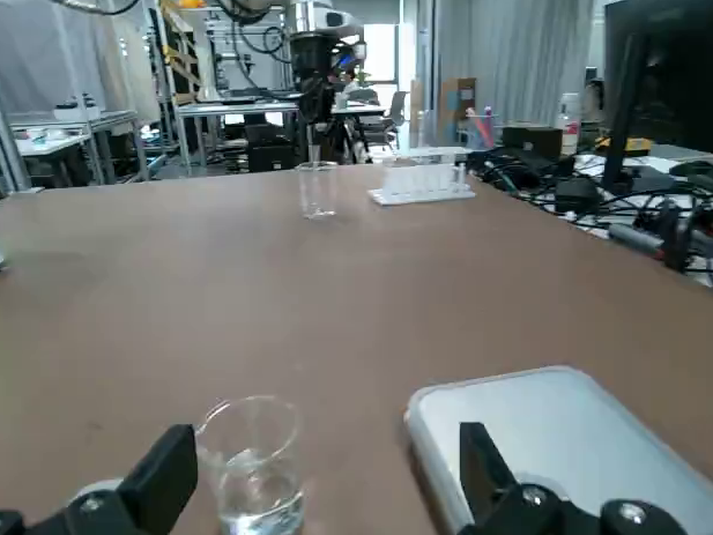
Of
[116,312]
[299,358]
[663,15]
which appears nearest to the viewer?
[299,358]

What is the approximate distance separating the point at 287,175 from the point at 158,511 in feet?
4.059

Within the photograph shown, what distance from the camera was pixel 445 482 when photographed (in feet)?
0.854

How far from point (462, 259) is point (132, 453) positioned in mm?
487

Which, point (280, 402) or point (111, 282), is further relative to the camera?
point (111, 282)

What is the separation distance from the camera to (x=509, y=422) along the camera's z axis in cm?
29.6

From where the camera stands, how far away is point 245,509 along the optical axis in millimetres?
257

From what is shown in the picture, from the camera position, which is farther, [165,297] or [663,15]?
[663,15]

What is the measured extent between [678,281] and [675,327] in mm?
135

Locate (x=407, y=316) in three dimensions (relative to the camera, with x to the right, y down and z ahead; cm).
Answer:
(5.8, 5.5, 50.9)

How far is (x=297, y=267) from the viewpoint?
0.649 m

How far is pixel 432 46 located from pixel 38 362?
121.3cm

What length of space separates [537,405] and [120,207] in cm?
100.2

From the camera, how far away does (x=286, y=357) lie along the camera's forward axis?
440mm

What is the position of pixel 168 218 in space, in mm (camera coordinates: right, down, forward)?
(-386, -99, 913)

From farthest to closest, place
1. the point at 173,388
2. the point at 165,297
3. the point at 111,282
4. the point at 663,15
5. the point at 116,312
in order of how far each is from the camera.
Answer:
the point at 663,15
the point at 111,282
the point at 165,297
the point at 116,312
the point at 173,388

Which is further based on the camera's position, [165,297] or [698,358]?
[165,297]

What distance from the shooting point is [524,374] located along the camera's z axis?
0.339 meters

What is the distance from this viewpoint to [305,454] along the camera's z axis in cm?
32.5

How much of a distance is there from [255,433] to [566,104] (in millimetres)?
1366

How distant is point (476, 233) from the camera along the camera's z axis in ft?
2.507

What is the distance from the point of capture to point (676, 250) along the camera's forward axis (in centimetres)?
61.4

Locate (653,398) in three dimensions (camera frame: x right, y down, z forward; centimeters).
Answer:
(24.7, 10.9, 36.9)
